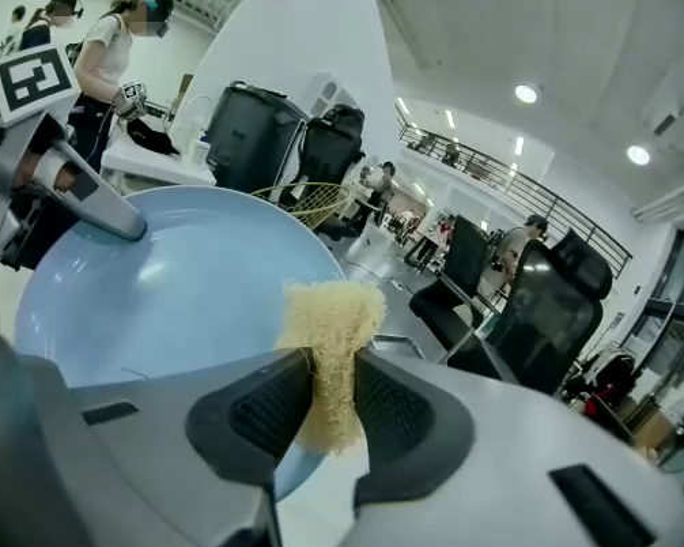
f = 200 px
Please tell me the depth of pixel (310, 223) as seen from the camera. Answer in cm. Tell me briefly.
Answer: The camera sees pixel (310, 223) at a depth of 81.9cm.
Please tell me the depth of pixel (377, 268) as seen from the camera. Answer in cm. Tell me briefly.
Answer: The camera sees pixel (377, 268) at a depth of 268.9cm.
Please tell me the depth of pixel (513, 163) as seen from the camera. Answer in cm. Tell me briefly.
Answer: The camera sees pixel (513, 163) at a depth of 389.9cm.
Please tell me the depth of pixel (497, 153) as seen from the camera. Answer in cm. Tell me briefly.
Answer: The camera sees pixel (497, 153) at a depth of 411.9cm.
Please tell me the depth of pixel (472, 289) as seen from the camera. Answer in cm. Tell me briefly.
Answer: The camera sees pixel (472, 289) at a depth of 120.2cm.
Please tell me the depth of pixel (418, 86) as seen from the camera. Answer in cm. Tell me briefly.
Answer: The camera sees pixel (418, 86) at a depth of 470.2cm.
